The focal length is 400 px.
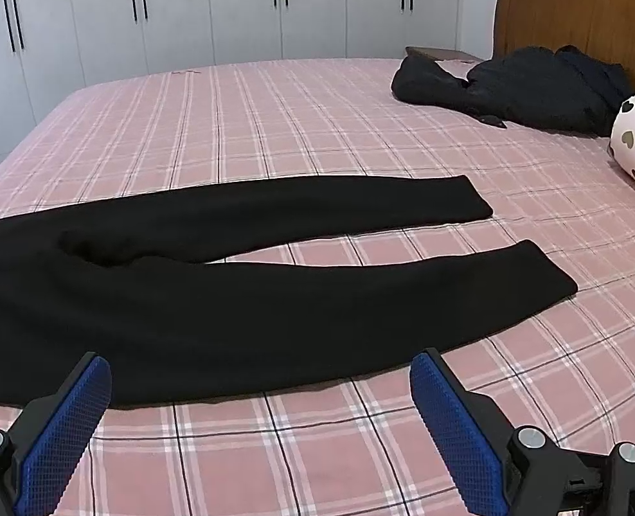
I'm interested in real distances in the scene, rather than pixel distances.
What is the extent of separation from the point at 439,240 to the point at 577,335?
24.4 centimetres

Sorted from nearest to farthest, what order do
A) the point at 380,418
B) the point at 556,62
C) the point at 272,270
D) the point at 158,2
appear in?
1. the point at 380,418
2. the point at 272,270
3. the point at 556,62
4. the point at 158,2

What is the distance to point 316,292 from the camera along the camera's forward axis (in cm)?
45.7

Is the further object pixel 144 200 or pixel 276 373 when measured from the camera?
pixel 144 200

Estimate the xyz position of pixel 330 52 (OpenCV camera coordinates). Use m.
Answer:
(0.118, -1.302, 2.286)

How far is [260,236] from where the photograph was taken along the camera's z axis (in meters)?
0.539

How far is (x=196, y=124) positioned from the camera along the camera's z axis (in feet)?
3.017

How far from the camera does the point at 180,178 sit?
26.83 inches

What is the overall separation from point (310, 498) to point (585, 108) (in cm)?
127.9

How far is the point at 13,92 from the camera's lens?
1.837 m

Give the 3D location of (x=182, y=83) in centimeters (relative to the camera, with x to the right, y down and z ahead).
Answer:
(-48.4, -64.9, 129.9)

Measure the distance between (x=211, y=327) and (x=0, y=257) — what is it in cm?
37.8

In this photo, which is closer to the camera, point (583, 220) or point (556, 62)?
point (583, 220)

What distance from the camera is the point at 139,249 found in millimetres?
485

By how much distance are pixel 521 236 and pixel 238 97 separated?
87.6 cm

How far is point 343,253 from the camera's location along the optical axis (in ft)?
1.735

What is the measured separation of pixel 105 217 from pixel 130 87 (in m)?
1.068

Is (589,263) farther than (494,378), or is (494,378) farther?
(589,263)

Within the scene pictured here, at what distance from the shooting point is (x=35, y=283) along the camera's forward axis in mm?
423

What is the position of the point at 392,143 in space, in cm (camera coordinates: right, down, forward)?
(16.6, -24.4, 82.2)

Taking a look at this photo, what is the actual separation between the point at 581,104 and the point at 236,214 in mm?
1126

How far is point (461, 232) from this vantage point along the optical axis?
579 millimetres

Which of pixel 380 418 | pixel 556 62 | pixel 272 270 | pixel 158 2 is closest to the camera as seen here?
pixel 380 418
